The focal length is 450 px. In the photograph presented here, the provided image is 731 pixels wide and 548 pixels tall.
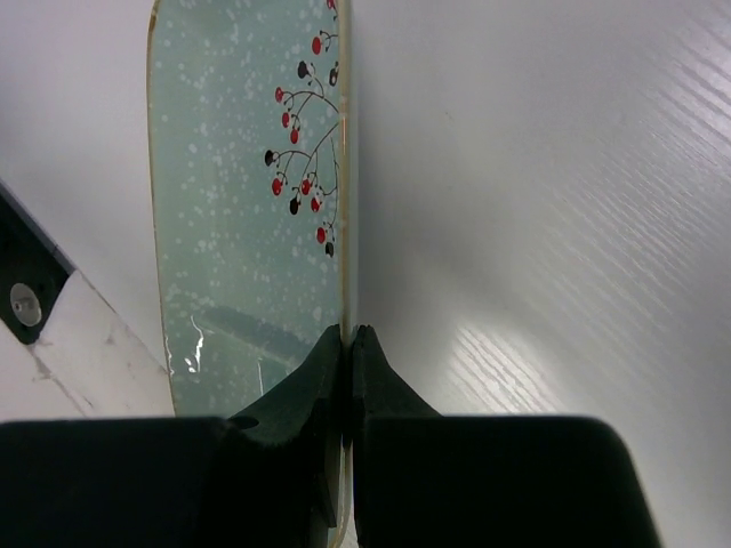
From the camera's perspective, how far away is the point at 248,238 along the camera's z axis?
0.192 meters

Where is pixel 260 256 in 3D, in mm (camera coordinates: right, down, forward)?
(-45, -9, 190)

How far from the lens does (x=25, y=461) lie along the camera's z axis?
3.2 cm

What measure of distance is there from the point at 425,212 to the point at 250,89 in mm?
86

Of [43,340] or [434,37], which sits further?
[43,340]

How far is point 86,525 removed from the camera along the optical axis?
0.029 metres

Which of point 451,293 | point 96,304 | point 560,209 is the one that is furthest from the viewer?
point 96,304

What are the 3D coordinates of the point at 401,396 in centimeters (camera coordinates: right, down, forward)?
(0.7, 2.3, 8.8)

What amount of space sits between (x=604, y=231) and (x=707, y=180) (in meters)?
0.032

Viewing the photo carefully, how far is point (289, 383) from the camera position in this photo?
9.7 centimetres

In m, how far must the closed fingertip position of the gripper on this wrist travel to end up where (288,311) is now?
0.047

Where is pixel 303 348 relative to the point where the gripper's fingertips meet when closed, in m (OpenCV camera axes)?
(-0.021, 0.010, 0.034)

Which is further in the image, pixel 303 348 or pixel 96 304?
pixel 96 304

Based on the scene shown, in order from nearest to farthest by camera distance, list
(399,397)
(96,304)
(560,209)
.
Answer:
(399,397) < (560,209) < (96,304)

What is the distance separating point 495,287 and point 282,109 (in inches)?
4.22

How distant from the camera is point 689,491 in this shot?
16.0 centimetres

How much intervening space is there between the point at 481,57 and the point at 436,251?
0.072 m

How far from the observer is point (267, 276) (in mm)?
190

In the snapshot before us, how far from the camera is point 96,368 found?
28.9 cm

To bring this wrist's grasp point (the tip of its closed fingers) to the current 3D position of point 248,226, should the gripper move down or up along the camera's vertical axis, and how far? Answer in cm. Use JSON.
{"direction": "up", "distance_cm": 4.1}

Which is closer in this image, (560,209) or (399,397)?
(399,397)

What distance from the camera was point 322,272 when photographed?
0.177 m

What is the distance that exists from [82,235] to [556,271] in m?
0.265

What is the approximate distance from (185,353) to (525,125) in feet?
0.602

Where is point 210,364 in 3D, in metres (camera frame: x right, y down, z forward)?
(-0.074, 0.041, 0.213)

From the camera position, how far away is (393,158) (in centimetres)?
18.0

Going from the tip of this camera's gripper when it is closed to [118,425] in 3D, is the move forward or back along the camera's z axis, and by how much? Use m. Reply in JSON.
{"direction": "back", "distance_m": 0.115}
